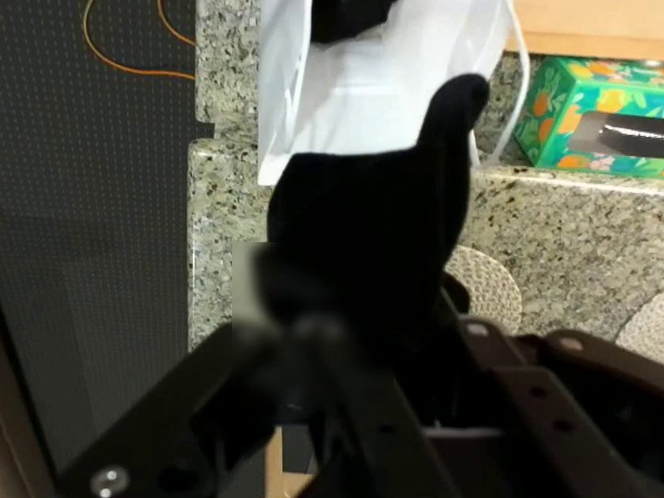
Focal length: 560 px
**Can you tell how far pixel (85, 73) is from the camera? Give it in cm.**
approximately 154.2 cm

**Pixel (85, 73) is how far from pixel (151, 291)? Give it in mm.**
approximately 871 mm

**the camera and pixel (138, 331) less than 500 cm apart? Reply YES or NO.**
YES

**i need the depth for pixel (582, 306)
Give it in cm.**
approximately 90.7 cm

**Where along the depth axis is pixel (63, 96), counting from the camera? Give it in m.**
approximately 1.577 m

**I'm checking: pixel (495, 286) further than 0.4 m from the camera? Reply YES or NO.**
YES

